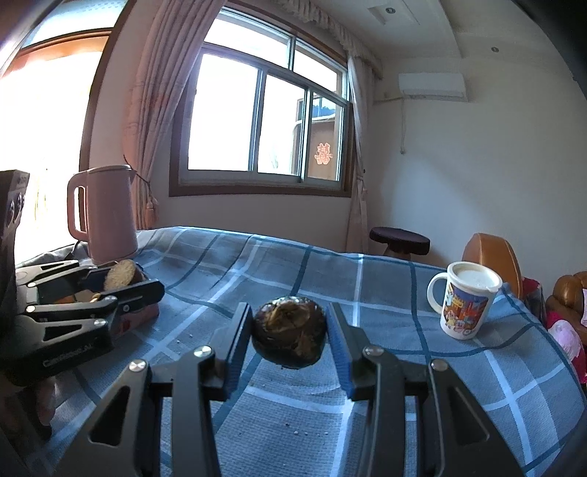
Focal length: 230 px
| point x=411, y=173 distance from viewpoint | 209.6 centimeters. |
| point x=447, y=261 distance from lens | 194.7 centimeters. |
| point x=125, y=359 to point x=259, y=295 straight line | 22.5 centimeters. |
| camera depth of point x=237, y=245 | 46.4 centimeters. |
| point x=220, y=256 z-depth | 44.5 centimeters. |
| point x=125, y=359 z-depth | 17.9 centimeters. |
